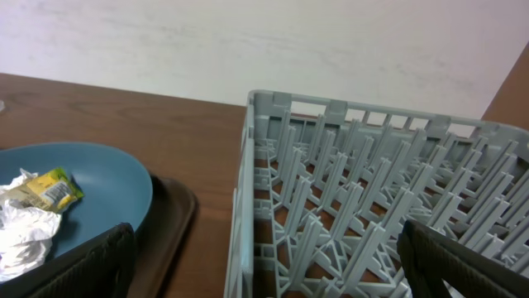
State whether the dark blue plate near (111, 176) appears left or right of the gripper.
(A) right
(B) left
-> B
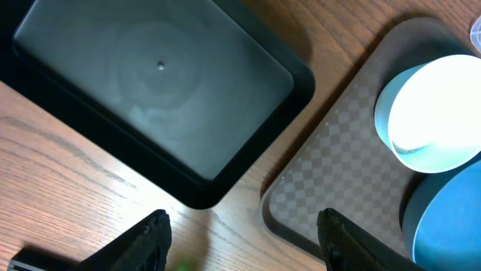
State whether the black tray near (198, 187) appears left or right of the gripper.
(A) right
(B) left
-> B
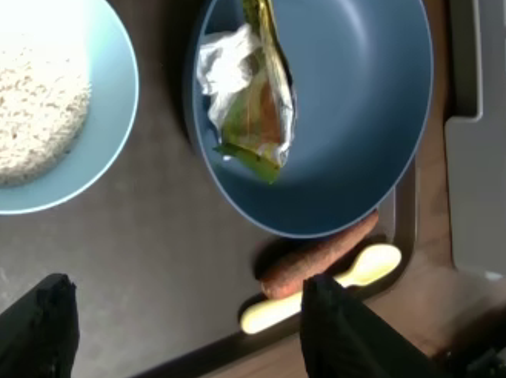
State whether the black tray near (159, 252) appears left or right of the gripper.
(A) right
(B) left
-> B
